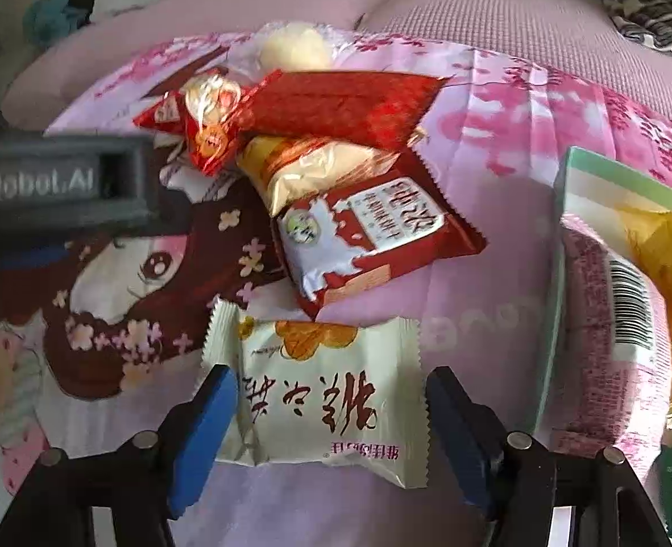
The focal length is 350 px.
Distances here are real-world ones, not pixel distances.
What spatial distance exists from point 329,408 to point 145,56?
488 millimetres

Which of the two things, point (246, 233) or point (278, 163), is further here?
point (246, 233)

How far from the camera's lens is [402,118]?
13.3 cm

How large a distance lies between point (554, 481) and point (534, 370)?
0.240 ft

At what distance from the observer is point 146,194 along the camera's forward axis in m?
0.063

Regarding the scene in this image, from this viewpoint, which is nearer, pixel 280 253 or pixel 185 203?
pixel 185 203

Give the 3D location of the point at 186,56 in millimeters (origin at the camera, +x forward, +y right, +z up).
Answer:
(317, -168, 248)

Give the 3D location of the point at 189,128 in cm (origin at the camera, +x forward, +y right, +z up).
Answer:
(17.6, -8.3, 8.3)

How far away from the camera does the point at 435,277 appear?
150mm

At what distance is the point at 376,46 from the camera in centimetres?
27.1

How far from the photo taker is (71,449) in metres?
0.125

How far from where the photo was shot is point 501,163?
0.181m

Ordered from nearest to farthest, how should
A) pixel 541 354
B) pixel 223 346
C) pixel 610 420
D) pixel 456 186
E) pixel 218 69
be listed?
pixel 610 420
pixel 541 354
pixel 223 346
pixel 456 186
pixel 218 69

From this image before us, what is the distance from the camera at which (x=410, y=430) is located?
0.116 metres

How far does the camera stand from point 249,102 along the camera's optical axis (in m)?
0.183

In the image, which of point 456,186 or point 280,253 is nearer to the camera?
point 280,253

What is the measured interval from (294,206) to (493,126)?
0.481 feet

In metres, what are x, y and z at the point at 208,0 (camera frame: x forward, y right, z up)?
(0.523, -0.259, 0.564)

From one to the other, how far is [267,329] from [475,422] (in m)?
0.087

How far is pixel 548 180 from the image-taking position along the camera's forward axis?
0.170m

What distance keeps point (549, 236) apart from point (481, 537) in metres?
0.140

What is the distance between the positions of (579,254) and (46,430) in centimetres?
27.0

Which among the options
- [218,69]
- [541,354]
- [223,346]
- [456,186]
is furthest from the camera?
[218,69]
